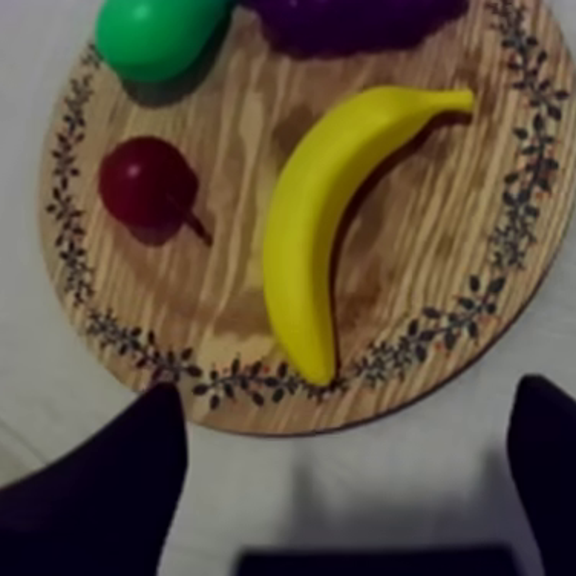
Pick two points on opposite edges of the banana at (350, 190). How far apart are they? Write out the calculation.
True size ≈ 13.7 cm
Edges: (275, 337), (404, 88)
Size in the image = √((404 - 275)² + (337 - 88)²) = 280 px
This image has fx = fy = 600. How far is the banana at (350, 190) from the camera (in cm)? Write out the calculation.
Distance = focal length × true size / size in the image = 600 × 13.7 / 280 = 29.4 cm
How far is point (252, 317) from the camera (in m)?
0.307
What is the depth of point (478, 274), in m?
0.274
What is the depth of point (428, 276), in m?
0.283
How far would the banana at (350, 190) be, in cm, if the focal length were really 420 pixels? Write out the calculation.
Distance = focal length × true size / size in the image = 420 × 13.7 / 280 = 20.6 cm
